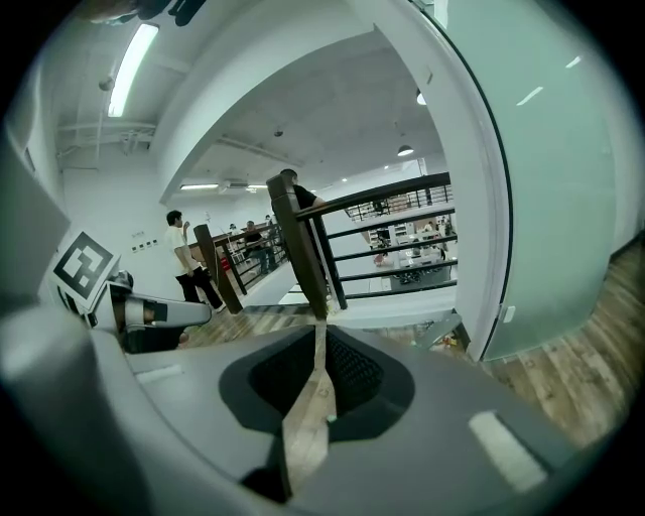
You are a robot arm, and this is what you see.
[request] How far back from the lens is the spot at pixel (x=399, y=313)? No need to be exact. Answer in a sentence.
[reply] The camera is 1.0 metres from the spot at pixel (x=399, y=313).
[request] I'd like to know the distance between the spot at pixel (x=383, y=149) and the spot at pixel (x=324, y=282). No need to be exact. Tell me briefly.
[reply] Looks like 5.4 metres.
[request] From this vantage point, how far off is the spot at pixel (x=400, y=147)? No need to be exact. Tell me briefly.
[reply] Around 4.0 metres.
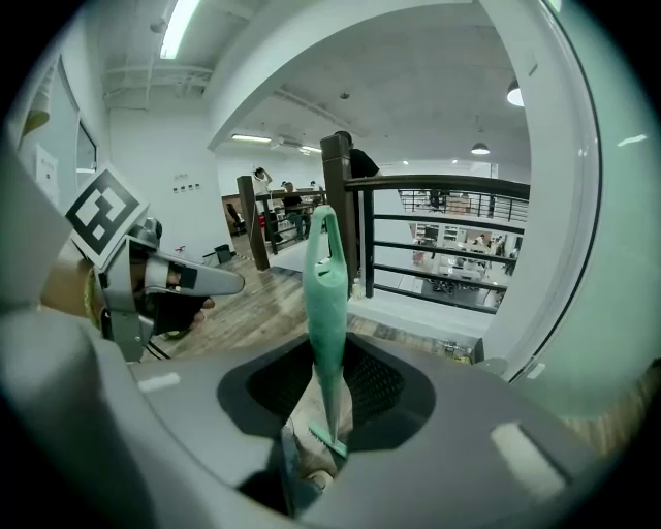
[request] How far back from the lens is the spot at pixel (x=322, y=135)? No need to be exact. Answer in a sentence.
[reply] The camera is 4.7 metres from the spot at pixel (x=322, y=135).
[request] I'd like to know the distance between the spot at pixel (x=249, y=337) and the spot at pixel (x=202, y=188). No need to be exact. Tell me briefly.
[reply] Looks like 2.8 metres.
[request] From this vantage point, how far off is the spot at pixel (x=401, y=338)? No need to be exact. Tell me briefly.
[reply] Around 0.9 metres.
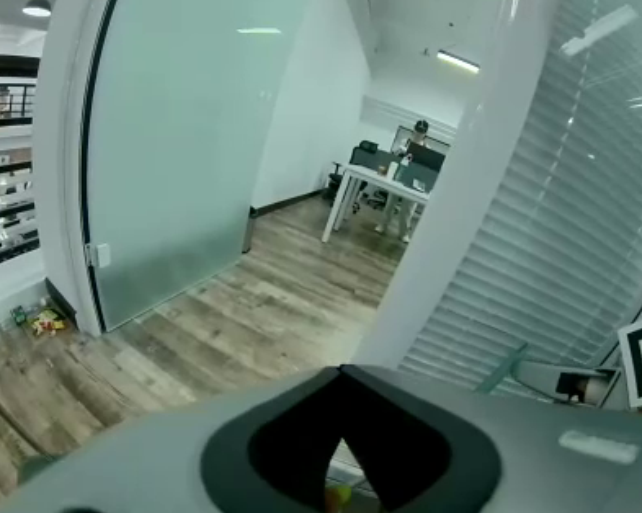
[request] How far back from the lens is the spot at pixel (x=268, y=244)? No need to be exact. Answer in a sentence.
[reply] The camera is 2.0 metres from the spot at pixel (x=268, y=244).
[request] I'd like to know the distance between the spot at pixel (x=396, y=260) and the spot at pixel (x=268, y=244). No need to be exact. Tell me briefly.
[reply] Looks like 1.3 metres.
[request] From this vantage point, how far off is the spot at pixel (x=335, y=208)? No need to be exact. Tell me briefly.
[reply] Around 2.3 metres.
